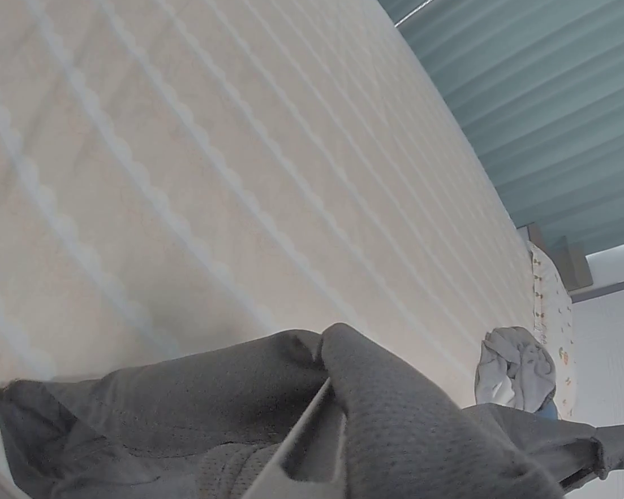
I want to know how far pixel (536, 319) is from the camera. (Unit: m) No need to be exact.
Somewhere near 0.91 metres.

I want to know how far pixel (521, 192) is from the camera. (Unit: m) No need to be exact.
Somewhere near 1.30 metres.

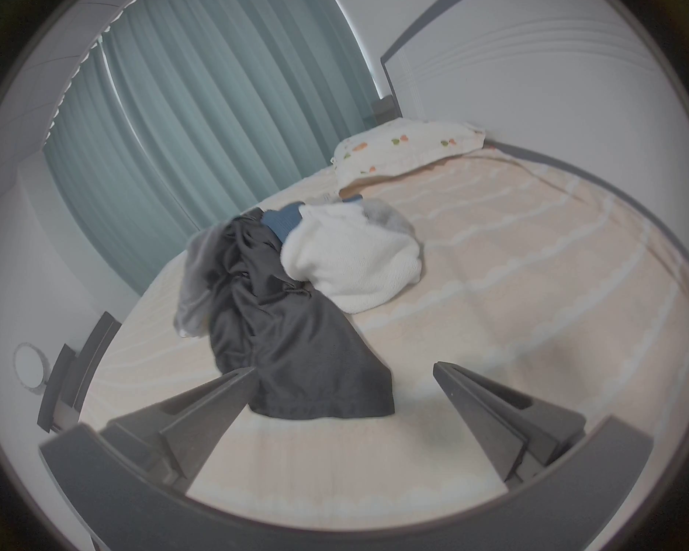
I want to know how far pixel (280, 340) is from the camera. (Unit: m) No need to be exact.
Somewhere near 0.19 metres.

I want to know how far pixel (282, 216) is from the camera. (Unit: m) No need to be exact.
Somewhere near 0.29 metres.

